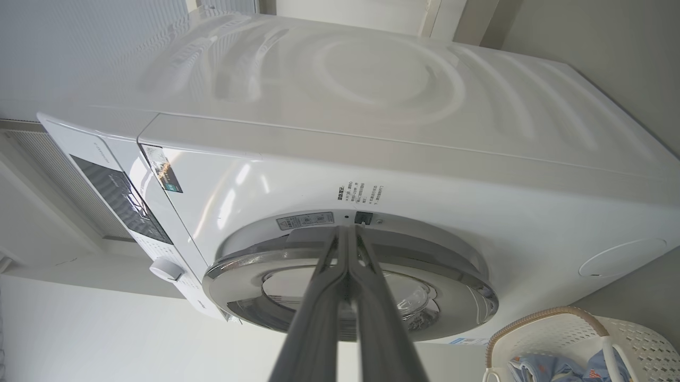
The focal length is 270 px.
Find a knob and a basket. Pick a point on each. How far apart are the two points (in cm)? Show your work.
Knob: pixel (163, 268), depth ≈ 43.5 cm
Basket: pixel (560, 330), depth ≈ 46.6 cm
Gap in the image plane ≈ 71.4 cm
Depth gap = 46.6 − 43.5 = 3.1 cm
Total distance = √(gap in the image plane² + depth gap²) = √(71.4² + 3.1²) = 71.5 cm
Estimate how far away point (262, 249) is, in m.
0.282
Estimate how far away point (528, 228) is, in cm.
29.9
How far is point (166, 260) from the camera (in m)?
0.435
